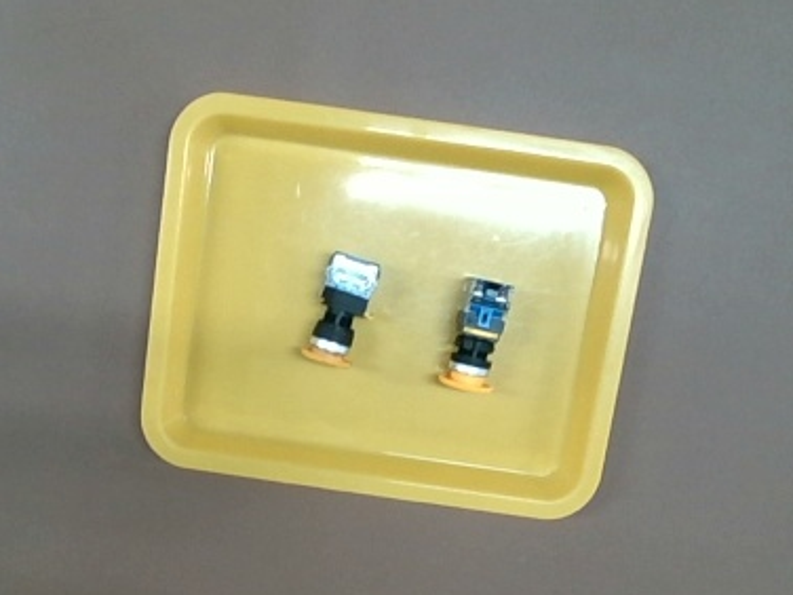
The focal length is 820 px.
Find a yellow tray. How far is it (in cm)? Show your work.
Pixel: (207, 281)
Edge pixels: (154, 273), (626, 340)
Apparent size = √((626 - 154)² + (340 - 273)²) = 477 px
Real size ≈ 33.4 cm
Distance from the camera = focal length · real size / apparent size = 820 · 33.4 / 477 = 57.4 cm
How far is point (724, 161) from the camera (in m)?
0.572
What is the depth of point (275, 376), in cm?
60.7
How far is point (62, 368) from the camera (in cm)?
61.2
